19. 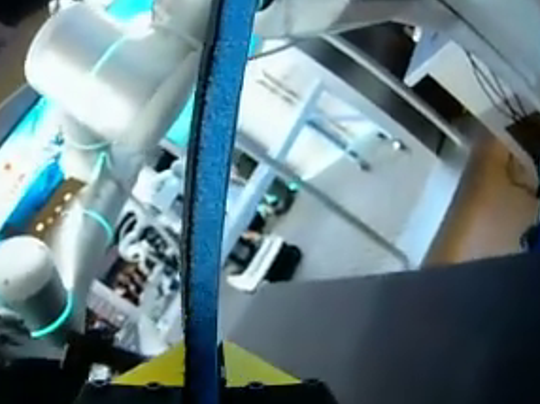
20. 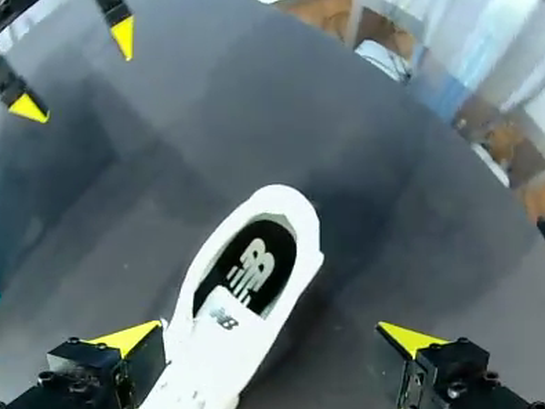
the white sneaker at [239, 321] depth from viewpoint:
18.9 cm
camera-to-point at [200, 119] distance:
35.1 cm
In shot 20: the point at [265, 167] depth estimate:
32.8 cm
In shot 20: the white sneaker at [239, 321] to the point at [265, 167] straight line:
18.5 cm
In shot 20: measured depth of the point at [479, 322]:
26.6 cm
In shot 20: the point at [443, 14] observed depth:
48.3 cm
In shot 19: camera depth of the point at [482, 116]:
111.7 cm
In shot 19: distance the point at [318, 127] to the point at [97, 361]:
321.8 cm
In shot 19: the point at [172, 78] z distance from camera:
39.8 cm
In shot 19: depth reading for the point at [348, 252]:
258.7 cm
